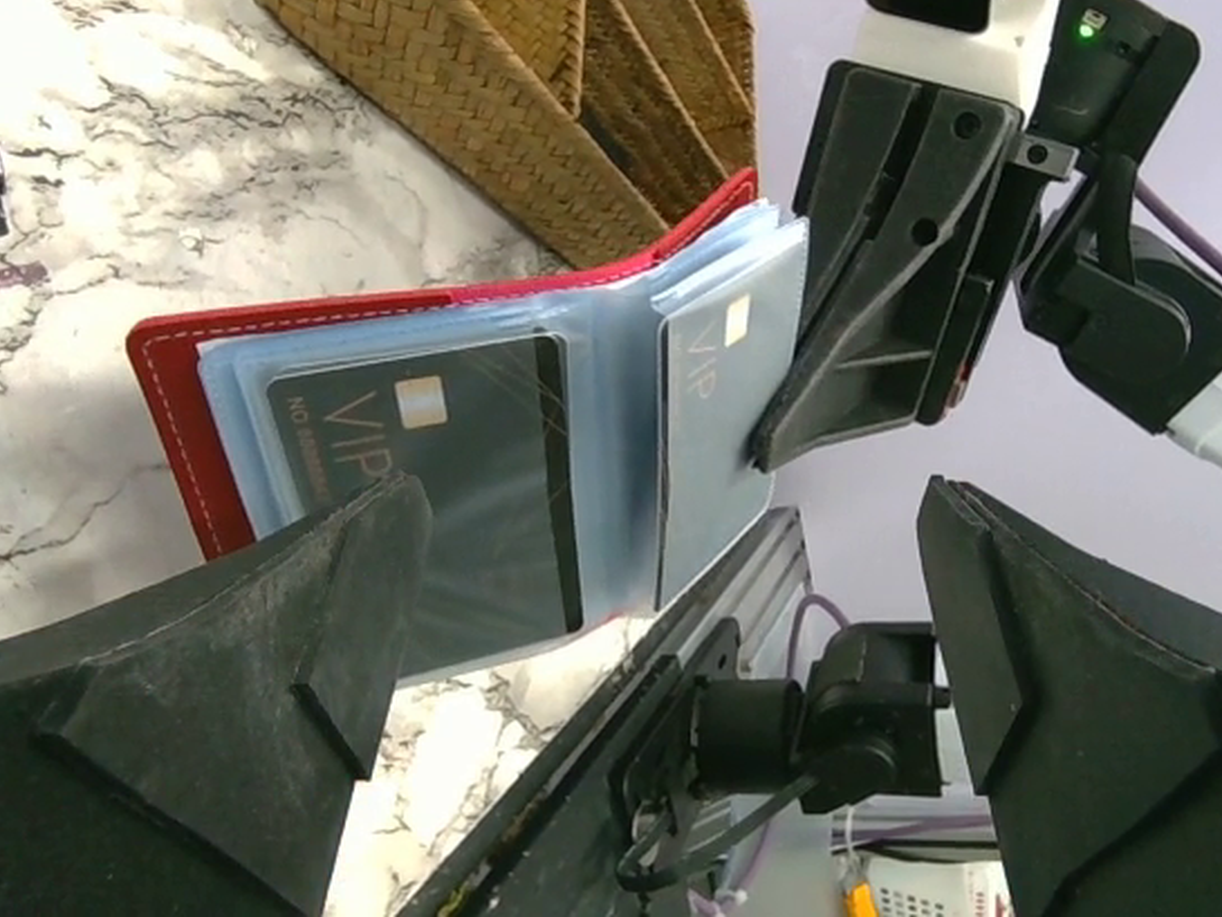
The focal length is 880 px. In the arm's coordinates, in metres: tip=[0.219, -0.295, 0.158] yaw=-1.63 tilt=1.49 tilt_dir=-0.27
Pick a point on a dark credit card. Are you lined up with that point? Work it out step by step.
Dark credit card: pixel (436, 458)
Going straight down, the gripper lands at: (64, 577)
Gap right in the picture ≈ 0.000 m
Gap up in the picture ≈ 0.015 m
Picture right, in the arm's axes = (cos(yaw), sin(yaw)) = (cos(-1.63), sin(-1.63)) = (-0.059, -0.998)
Picture up, in the arm's axes = (-sin(yaw), cos(yaw)) = (0.998, -0.059)
Move = gap right × picture right + gap up × picture up = 0.000 × (-0.059, -0.998) + 0.015 × (0.998, -0.059) = (0.015, -0.001) m
New position = tip + move = (0.219, -0.295) + (0.015, -0.001) = (0.234, -0.296) m
Length of the move = √(0.015² + (-0.001)²) = 0.015 m
Lined up (within 0.02 m)? 0.015 < 0.02, so yes
